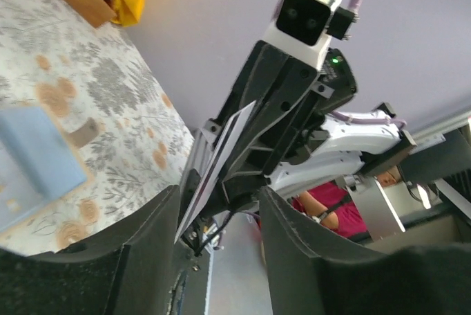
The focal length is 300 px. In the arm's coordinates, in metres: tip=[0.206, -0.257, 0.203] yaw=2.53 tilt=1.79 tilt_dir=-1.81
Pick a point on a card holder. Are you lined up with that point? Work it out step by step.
Card holder: pixel (7, 165)
Spot straight below the gripper: left of the image
Gap right in the image ≈ -0.062 m (measured in the arm's xy plane; from this camera angle, the point appears right of the landing spot)
Gap up in the image ≈ 0.103 m
Image right, in the arm's axes = (cos(yaw), sin(yaw)) = (cos(2.53), sin(2.53)) = (-0.819, 0.574)
Image up, in the arm's axes = (-sin(yaw), cos(yaw)) = (-0.574, -0.819)
Move = gap right × image right + gap up × image up = -0.062 × (-0.819, 0.574) + 0.103 × (-0.574, -0.819) = (-0.008, -0.120) m
Goal = tip + move = (0.206, -0.257) + (-0.008, -0.120) = (0.198, -0.377) m
Distance to move = √((-0.008)² + (-0.120)²) = 0.120 m
Lined up (within 0.02 m)? 0.120 ≥ 0.02, so no
